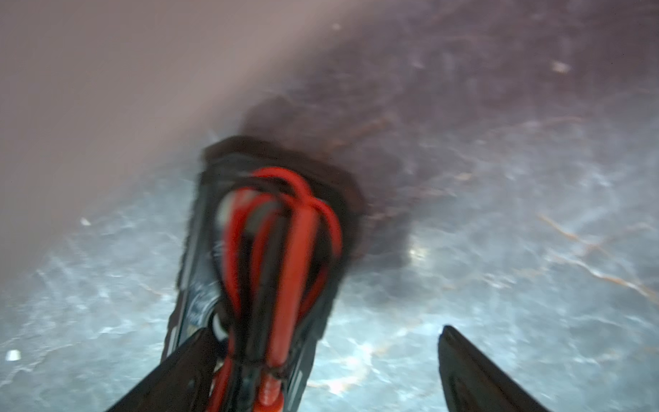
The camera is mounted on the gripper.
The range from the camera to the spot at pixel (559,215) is 11.4 cm.
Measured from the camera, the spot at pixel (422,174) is 11.2 cm away.
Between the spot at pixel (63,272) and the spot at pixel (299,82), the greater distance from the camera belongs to the spot at pixel (63,272).
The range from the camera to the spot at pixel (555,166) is 11.0 cm.
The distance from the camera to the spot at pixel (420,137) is 10.9 cm.
